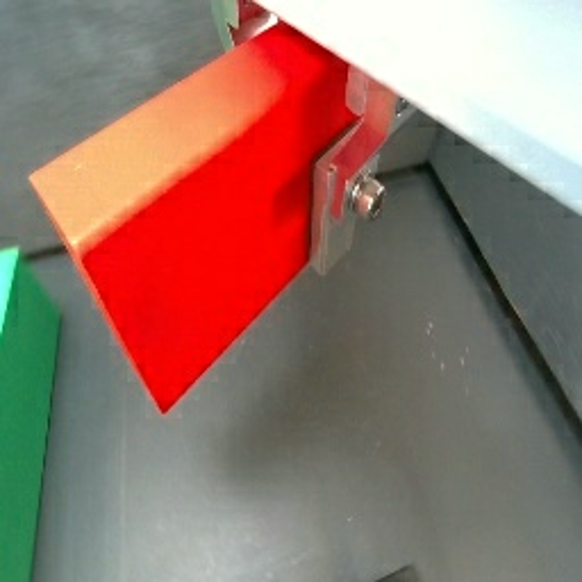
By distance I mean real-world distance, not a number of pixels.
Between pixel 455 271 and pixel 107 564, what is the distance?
0.25 metres

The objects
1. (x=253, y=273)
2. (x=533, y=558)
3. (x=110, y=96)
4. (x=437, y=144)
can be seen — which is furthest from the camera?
(x=437, y=144)

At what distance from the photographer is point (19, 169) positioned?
0.25 meters

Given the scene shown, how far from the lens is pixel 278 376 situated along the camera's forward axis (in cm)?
22.0

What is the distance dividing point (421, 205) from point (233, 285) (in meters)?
0.22

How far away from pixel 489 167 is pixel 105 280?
0.881 ft

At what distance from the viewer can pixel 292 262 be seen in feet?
0.41

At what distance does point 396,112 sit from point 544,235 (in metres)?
0.18

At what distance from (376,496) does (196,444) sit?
0.10 meters

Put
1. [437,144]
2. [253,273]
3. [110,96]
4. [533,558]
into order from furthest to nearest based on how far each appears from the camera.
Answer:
1. [437,144]
2. [110,96]
3. [533,558]
4. [253,273]

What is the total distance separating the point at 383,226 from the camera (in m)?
0.28

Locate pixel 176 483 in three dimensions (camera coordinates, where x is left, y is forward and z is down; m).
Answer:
(0.059, 0.192, 0.079)

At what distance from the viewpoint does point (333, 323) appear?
0.24 metres

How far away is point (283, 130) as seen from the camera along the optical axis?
95mm

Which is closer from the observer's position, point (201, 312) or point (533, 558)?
point (201, 312)

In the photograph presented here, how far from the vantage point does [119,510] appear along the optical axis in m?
0.19

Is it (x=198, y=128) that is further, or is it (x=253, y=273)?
(x=253, y=273)

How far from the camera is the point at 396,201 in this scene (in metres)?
0.29

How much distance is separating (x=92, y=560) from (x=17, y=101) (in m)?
0.23

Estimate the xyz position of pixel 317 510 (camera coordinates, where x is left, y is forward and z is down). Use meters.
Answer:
(-0.017, 0.184, 0.086)

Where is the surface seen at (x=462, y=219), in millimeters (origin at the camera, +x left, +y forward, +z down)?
(-140, 276, -42)

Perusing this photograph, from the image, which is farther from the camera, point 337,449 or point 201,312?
point 337,449

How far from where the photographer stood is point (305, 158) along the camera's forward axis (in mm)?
106
